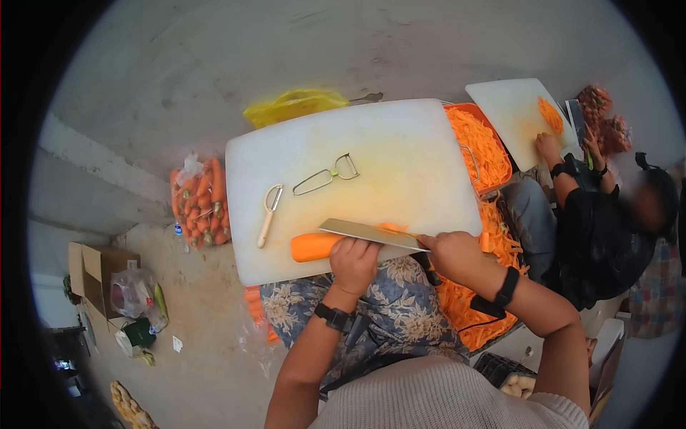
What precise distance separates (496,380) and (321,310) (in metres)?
0.804

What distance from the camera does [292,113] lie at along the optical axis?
652 millimetres

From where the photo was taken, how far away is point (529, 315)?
0.789ft

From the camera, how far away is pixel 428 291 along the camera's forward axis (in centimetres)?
48.2

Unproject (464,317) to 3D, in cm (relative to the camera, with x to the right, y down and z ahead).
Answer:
(29.5, 26.2, 55.2)

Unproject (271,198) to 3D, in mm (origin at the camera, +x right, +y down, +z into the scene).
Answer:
(-192, -60, 436)

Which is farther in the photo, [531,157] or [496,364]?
[496,364]

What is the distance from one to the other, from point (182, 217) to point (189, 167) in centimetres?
20.1

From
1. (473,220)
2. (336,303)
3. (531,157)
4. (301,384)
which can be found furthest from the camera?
(531,157)

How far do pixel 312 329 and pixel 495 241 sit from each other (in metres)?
0.599

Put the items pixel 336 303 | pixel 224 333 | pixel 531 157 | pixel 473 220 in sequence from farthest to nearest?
1. pixel 224 333
2. pixel 531 157
3. pixel 473 220
4. pixel 336 303

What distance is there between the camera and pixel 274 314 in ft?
1.452

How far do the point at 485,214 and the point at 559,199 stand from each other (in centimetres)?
25.7

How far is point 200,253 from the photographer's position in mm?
839

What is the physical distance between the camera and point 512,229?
0.628 metres

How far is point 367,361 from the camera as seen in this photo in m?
0.427

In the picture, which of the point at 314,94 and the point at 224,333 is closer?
the point at 314,94

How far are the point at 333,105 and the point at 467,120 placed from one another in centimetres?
42.0

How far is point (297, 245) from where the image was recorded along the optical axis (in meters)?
0.387

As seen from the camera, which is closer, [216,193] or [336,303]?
[336,303]

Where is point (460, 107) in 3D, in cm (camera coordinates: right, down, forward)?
(33.1, -40.4, 60.7)

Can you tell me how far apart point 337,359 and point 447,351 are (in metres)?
0.253

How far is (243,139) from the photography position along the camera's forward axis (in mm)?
432
